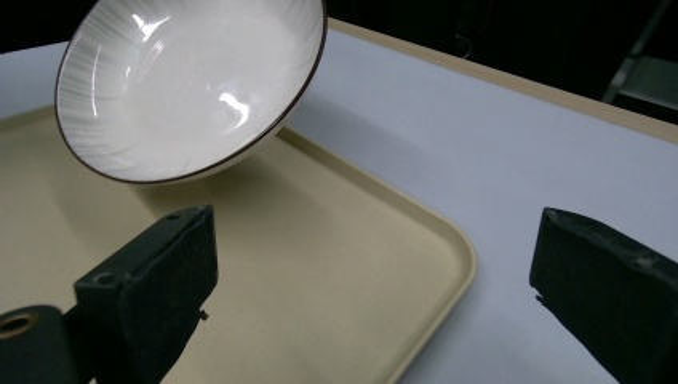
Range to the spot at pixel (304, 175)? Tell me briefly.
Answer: Roughly 27.5 centimeters.
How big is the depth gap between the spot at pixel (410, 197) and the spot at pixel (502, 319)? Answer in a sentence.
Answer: That's about 4.7 centimeters.
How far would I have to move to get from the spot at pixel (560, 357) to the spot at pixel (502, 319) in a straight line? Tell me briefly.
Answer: Just about 3.1 centimeters.
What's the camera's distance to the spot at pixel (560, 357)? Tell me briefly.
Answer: 18.0 centimeters, roughly.
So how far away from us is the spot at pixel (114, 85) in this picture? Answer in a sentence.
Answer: The spot at pixel (114, 85) sits about 26.5 centimeters away.
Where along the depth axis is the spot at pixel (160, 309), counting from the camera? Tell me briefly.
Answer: Somewhere near 6.7 centimeters.
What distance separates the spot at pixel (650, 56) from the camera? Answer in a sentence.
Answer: It's about 108.7 centimeters away.
